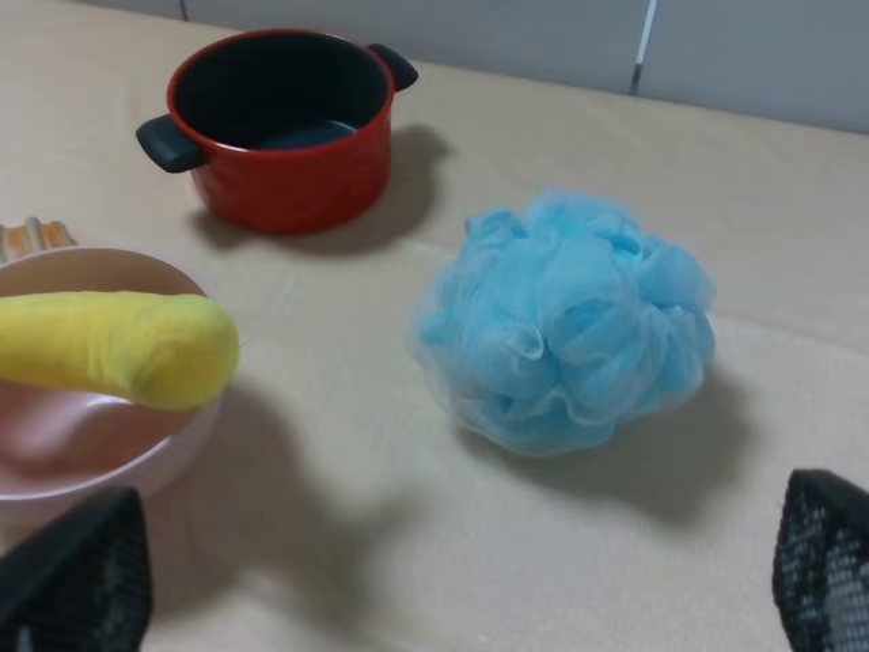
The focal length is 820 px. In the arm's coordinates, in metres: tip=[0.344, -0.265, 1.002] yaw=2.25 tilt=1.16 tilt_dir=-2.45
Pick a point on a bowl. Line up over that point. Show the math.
Bowl: at (71, 444)
Spot straight below the gripper: below the picture
Gap right in the picture ≈ -0.191 m
Gap up in the picture ≈ 0.198 m
Picture right, in the arm's axes = (cos(yaw), sin(yaw)) = (cos(2.25), sin(2.25)) = (-0.628, 0.778)
Picture up, in the arm's axes = (-sin(yaw), cos(yaw)) = (-0.778, -0.628)
Move = gap right × picture right + gap up × picture up = -0.191 × (-0.628, 0.778) + 0.198 × (-0.778, -0.628) = (-0.034, -0.273) m
Goal = tip + move = (0.344, -0.265) + (-0.034, -0.273) = (0.310, -0.538) m
Distance to move = √((-0.034)² + (-0.273)²) = 0.275 m
Lined up to begin with (within 0.02 m)? 0.275 ≥ 0.02, so no
